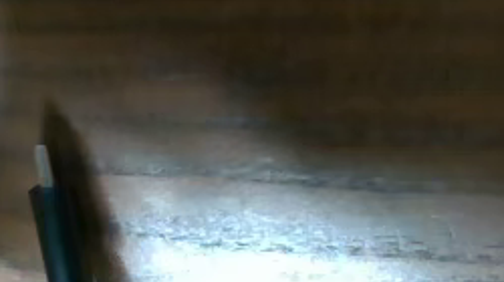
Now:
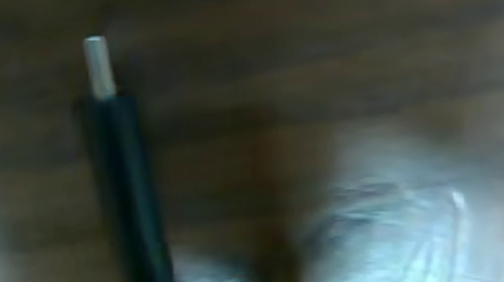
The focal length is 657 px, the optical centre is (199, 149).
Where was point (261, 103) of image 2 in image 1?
[500, 179]
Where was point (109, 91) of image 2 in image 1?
moved
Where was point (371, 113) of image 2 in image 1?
out of view
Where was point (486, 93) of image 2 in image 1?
out of view
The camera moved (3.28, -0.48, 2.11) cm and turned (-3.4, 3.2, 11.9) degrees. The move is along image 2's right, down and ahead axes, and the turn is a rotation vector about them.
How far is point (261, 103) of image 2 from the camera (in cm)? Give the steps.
Match in image 1: (500, 179)
Lens distortion: small
Without the rotation = (500, 179) rotated by (3.4, -3.2, -11.9) degrees = (453, 82)
Disparity in x = 453 - 261 = 192 px
Pixels from centre = 453 - 199 = 254 px
Depth = (focal length * move right - pixels from centre * move ahead) / disparity = (657 * 3.28 - 254 * 2.11) / 192 = (2154.96 - 535.94) / 192 = 1619.02 / 192 = 8.4 cm
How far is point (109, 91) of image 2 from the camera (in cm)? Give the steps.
Match in image 1: it moved, so can't triangulate
Depth by eye ≈ 8.3 cm
